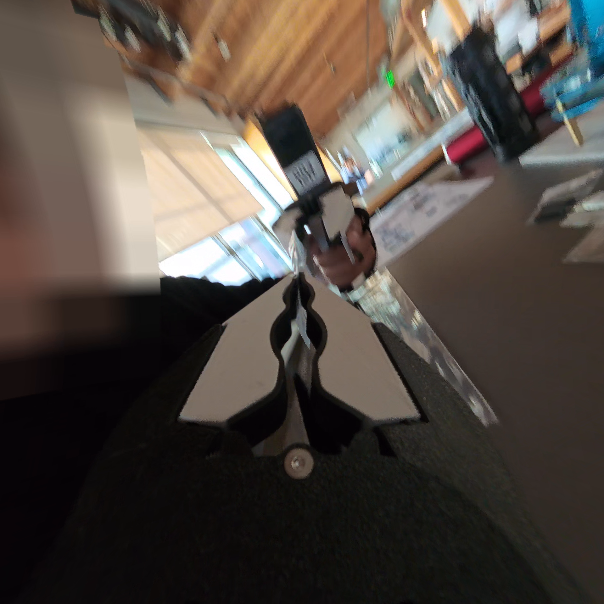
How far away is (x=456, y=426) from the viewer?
0.06m

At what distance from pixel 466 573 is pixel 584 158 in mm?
389

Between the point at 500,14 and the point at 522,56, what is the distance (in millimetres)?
1739

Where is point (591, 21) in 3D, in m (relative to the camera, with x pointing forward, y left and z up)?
(0.213, -0.243, 0.236)

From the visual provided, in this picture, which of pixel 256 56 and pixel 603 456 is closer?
pixel 603 456

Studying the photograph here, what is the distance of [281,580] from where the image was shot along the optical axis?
3.8 centimetres

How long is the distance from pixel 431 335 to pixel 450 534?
20.4 cm

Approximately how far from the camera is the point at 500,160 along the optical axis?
0.40m

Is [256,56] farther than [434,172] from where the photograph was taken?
Yes

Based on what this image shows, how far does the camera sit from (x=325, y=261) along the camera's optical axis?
29.6 centimetres

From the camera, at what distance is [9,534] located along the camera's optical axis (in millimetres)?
190

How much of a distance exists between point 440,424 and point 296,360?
1.151ft

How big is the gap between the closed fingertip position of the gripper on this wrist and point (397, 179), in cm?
116.8

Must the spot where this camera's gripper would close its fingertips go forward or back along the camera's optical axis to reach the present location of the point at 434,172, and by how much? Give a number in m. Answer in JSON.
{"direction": "forward", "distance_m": 0.540}

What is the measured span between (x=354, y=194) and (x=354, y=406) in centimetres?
21.2

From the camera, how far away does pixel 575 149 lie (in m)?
0.28

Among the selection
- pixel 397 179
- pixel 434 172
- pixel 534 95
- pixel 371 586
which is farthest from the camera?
pixel 397 179

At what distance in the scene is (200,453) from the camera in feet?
0.19

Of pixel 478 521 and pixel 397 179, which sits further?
pixel 397 179

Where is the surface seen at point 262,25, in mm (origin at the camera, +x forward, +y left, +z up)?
(3598, 556, 3924)

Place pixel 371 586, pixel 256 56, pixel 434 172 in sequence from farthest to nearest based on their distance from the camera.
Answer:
pixel 256 56
pixel 434 172
pixel 371 586

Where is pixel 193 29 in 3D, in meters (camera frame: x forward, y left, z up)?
(2.855, 1.221, 3.067)

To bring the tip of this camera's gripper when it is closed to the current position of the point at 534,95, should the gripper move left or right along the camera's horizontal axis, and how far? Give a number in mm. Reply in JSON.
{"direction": "right", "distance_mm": 385}

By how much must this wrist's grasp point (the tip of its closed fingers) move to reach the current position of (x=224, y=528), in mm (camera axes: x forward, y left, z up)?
(-109, 12, -54)

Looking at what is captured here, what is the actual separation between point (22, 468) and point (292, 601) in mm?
294

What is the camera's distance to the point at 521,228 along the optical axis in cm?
24.8

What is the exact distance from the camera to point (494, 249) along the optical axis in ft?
0.83
